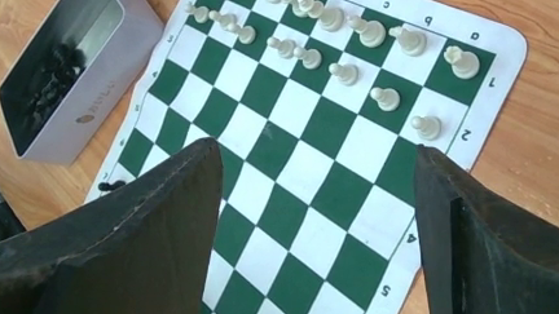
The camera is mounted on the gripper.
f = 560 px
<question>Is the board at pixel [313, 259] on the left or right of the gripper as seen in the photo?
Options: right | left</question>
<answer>left</answer>
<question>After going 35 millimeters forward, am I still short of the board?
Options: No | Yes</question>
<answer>Yes</answer>
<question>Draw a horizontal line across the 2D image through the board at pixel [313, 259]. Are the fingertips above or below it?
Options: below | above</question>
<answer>above</answer>
